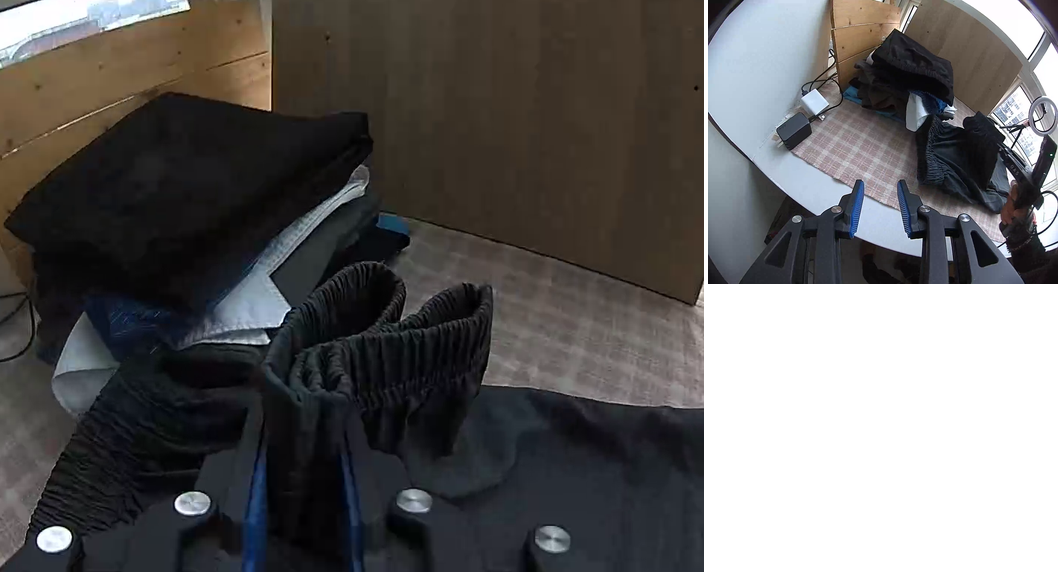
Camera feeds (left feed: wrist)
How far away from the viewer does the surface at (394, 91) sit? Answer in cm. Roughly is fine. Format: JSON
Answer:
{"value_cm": 47}
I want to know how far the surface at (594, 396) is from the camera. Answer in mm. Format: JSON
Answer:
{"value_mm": 309}
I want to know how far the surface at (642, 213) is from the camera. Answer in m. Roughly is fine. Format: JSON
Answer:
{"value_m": 0.37}
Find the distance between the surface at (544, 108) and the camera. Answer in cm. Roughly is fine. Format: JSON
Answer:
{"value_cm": 39}
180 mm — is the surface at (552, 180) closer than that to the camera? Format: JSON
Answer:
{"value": false}
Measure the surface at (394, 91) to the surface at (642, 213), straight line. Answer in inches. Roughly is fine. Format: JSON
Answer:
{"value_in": 11}
